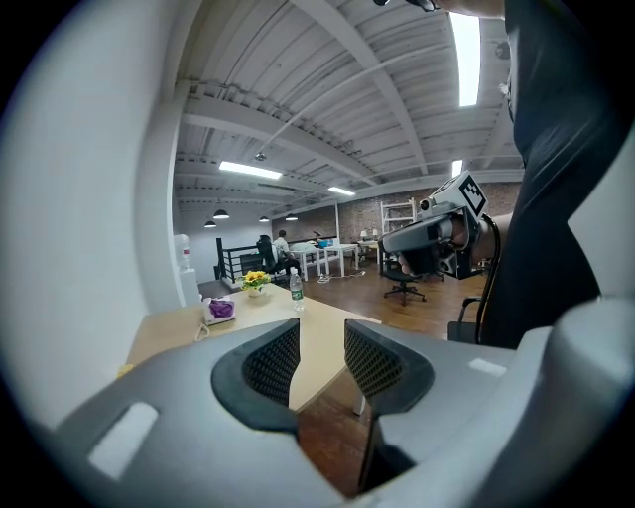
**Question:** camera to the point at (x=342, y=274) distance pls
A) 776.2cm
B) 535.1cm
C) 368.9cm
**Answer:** C)

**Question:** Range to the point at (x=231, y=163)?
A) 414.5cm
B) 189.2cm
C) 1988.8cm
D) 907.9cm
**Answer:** B)

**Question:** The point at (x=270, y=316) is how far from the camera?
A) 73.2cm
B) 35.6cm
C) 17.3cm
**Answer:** A)

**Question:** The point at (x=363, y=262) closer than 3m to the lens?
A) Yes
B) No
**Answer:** B)

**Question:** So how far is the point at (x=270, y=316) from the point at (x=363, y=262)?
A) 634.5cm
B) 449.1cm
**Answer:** B)

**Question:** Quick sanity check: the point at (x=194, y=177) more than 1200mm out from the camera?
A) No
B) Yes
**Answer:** B)

